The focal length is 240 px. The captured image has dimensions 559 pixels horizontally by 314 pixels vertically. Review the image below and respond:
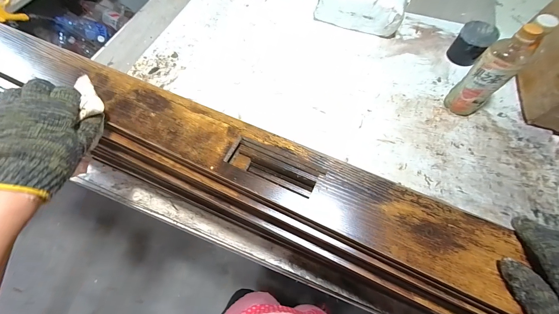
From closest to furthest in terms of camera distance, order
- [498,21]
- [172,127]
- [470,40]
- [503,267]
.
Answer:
[503,267] < [172,127] < [470,40] < [498,21]

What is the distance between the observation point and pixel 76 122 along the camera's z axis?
0.293 meters

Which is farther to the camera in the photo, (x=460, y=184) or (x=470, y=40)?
(x=470, y=40)

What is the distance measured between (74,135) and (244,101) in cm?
39.3

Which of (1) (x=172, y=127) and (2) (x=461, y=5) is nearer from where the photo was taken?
(1) (x=172, y=127)

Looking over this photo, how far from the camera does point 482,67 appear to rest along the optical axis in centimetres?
48.5

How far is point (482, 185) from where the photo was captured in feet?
1.649

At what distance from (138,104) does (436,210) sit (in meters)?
0.421

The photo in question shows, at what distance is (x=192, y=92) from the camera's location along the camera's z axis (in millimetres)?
636

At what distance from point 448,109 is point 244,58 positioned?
56.1 cm

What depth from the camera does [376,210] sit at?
276 mm

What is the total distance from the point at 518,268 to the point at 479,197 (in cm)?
31.2

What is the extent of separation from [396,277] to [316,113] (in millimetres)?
406

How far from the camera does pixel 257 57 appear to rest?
69.1 cm

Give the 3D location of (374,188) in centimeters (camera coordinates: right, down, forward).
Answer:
(11.5, 3.8, 28.6)

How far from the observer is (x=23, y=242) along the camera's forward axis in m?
1.280

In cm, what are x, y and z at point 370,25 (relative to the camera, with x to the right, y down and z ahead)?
(26.4, -38.4, 68.8)

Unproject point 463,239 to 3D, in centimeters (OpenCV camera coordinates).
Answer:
(20.1, 9.0, 25.8)

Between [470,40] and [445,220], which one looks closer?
[445,220]

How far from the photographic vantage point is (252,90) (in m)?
0.637

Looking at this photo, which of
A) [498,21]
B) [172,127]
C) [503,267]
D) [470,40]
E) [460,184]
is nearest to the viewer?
[503,267]

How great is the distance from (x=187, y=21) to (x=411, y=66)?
69.9cm

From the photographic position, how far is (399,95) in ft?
2.007
